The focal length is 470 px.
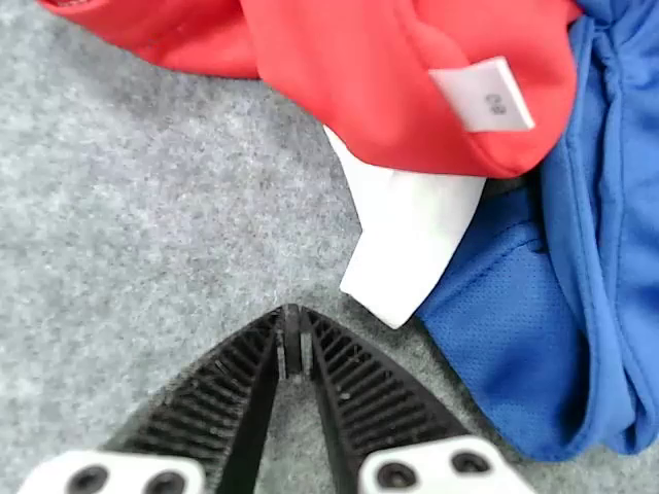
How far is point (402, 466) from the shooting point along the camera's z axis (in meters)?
0.071

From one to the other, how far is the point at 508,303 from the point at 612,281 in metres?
0.029

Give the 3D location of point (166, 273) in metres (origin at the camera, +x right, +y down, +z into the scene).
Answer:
(-0.042, 0.009, 0.130)

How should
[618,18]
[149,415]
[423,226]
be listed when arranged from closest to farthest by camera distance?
[149,415], [423,226], [618,18]

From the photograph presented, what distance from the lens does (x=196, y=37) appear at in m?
0.128

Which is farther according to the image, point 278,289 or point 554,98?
point 278,289

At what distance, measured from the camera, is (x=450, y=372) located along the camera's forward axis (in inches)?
5.57

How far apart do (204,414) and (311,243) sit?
64 millimetres

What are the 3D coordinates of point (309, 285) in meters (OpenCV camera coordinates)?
(-0.002, 0.013, 0.137)

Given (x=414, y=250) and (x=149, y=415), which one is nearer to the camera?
(x=149, y=415)

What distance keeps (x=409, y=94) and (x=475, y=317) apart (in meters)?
0.068

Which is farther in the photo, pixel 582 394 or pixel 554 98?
pixel 582 394

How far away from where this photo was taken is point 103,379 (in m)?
0.125

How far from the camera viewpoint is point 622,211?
5.27 inches

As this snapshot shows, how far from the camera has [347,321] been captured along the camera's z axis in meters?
0.138

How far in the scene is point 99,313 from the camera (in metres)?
0.126

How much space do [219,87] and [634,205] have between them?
126mm

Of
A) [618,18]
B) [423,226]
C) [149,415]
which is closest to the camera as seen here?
[149,415]

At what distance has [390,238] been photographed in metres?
0.122

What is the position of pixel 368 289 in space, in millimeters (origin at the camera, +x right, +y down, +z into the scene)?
(14, 13, 124)

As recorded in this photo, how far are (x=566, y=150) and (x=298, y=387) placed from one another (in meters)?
0.097

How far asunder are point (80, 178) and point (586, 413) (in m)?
0.149

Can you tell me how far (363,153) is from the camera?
114 millimetres
